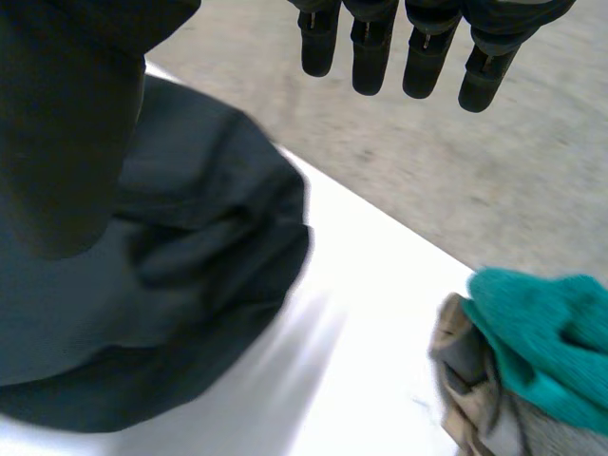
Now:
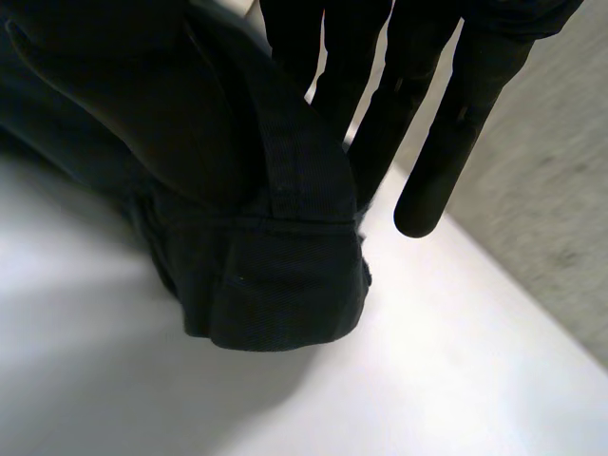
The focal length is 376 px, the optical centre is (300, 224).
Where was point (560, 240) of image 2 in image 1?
[359, 143]
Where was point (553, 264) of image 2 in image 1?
[359, 162]
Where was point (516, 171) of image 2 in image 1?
[317, 96]
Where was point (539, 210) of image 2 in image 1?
[340, 124]
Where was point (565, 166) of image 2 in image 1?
[347, 85]
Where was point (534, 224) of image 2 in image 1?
[340, 135]
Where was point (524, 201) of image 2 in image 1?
[329, 119]
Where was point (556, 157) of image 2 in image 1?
[339, 79]
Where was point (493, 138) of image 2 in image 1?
[295, 72]
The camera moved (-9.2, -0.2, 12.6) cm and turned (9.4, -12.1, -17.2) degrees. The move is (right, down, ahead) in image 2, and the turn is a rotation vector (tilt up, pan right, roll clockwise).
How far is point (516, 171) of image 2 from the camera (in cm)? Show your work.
In image 1: (317, 96)
Lens distortion: small
Without the rotation = (317, 96) rotated by (-9.4, 12.1, 17.2) degrees = (424, 180)
Shift in x = 424 - 516 = -92 px
Pixels from centre = 424 - 300 = 124 px
Depth = (focal length * move right - pixels from centre * move ahead) / shift = (376 * (-9.2) - 124 * 12.6) / (-92) = (-3459.2 - 1562.4) / (-92) = -5021.6 / (-92) = 54.6 cm
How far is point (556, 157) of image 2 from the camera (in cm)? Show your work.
In image 1: (339, 79)
Lens distortion: small
Without the rotation = (339, 79) rotated by (-9.4, 12.1, 17.2) degrees = (451, 169)
Shift in x = 451 - 556 = -105 px
Pixels from centre = 451 - 300 = 151 px
Depth = (focal length * move right - pixels from centre * move ahead) / shift = (376 * (-9.2) - 151 * 12.6) / (-105) = (-3459.2 - 1902.6) / (-105) = -5361.8 / (-105) = 51.1 cm
